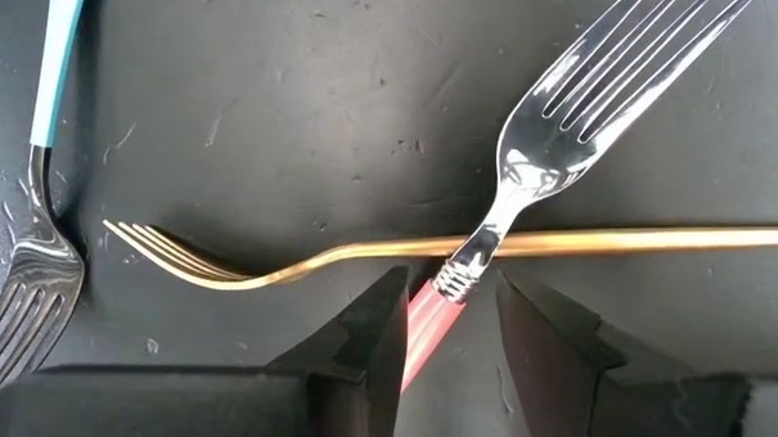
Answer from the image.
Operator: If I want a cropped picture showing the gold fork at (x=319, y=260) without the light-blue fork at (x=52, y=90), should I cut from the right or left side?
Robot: left
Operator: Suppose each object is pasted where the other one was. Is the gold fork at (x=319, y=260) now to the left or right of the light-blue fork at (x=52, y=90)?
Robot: left
